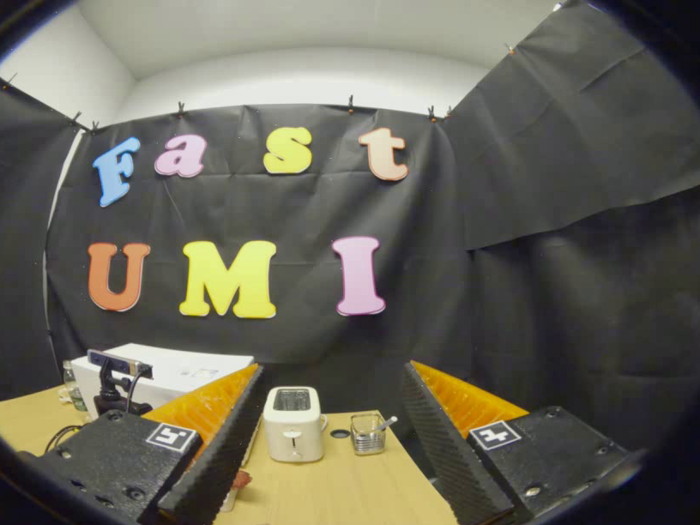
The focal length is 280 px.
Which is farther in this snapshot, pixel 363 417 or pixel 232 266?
pixel 232 266

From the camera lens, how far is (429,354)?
938 mm

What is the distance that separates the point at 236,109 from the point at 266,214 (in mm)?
650

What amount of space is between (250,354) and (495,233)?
974 millimetres

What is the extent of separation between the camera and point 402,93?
125.2 cm

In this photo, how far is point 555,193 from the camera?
59.7 cm

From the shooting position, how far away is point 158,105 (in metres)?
1.011

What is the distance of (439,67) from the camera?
137.7 centimetres

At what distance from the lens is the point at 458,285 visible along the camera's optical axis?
985 mm

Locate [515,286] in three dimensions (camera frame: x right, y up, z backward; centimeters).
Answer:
(52.8, -8.7, -75.9)

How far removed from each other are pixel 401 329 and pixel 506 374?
427mm

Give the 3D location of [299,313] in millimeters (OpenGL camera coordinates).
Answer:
(-171, -201, -927)

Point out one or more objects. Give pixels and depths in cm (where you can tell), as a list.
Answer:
- toaster [294, 424]: 48.2 cm
- microwave [174, 370]: 51.8 cm
- wire basket [369, 434]

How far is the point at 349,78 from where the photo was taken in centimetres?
125.3

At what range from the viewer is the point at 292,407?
54.7 centimetres

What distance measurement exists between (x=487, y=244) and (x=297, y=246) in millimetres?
687

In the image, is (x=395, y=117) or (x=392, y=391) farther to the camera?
(x=395, y=117)

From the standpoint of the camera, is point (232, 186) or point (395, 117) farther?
point (395, 117)
